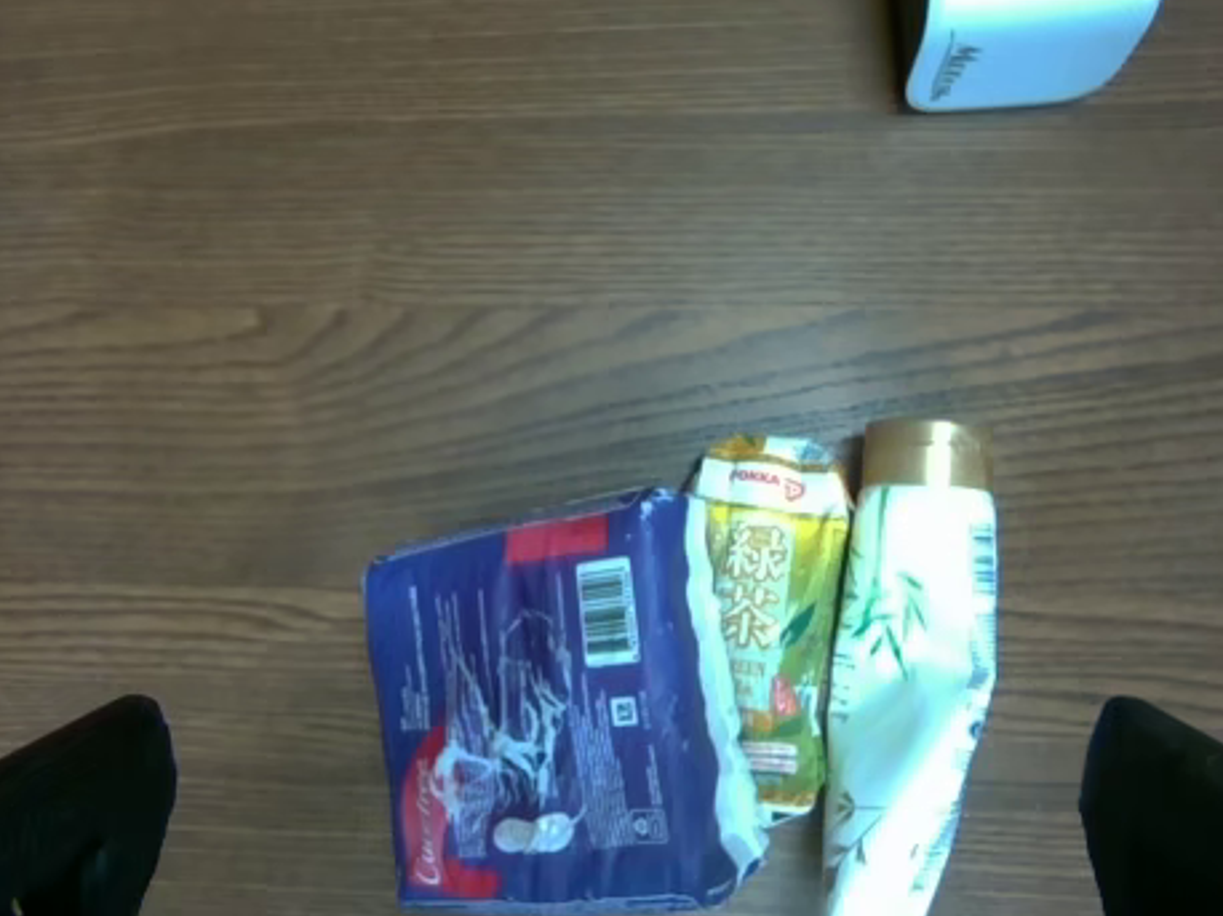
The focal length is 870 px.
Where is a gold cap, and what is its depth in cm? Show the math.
Pixel: (919, 452)
Opposite edges: (866, 451), (989, 456)
Size in pixels = √((989 - 866)² + (456 - 451)²) = 123 px
True size ≈ 4.4 cm
Depth = focal length · true size / size in pixels = 870 · 4.4 / 123 = 31.1 cm
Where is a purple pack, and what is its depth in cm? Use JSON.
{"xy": [570, 775], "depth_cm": 26.9}
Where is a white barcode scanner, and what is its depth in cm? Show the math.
Pixel: (1021, 25)
Opposite edges: (901, 34), (1144, 34)
Size in pixels = 1144 - 901 = 243 px
True size ≈ 9.2 cm
Depth = focal length · true size / size in pixels = 870 · 9.2 / 243 = 32.9 cm
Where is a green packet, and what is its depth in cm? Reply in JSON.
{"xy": [773, 479], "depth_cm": 32.9}
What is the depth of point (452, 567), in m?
0.300
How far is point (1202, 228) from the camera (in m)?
0.371
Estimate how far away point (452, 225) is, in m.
0.389
